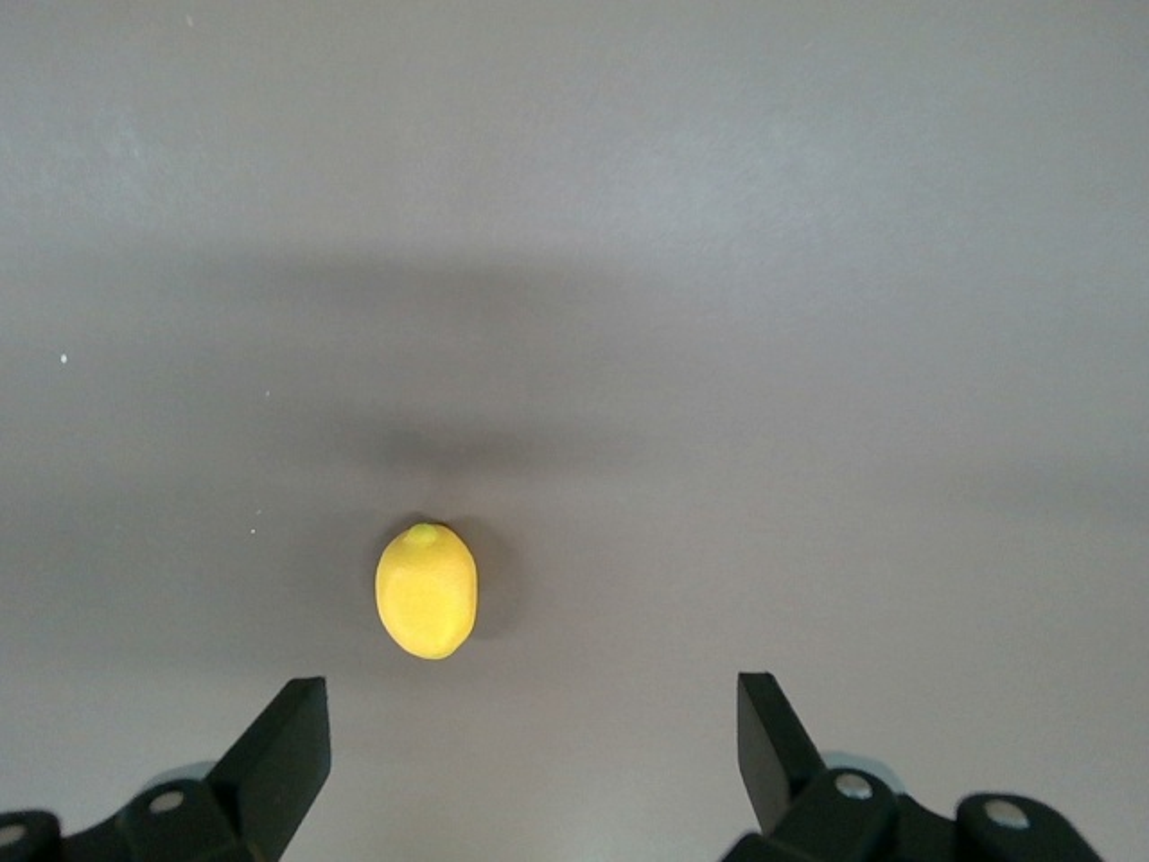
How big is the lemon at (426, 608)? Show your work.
True size ≈ 8.5 cm
Edge pixels: (426, 523), (426, 658)
Apparent size = 658 - 523 = 135 px
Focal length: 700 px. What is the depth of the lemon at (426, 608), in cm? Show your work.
Depth = focal length * true size / apparent size = 700 * 8.5 / 135 = 44.1 cm
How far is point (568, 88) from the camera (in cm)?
39.4
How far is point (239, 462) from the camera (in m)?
0.461
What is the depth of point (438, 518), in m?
0.468
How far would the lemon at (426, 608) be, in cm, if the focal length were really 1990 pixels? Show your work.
Depth = focal length * true size / apparent size = 1990 * 8.5 / 135 = 125.3 cm
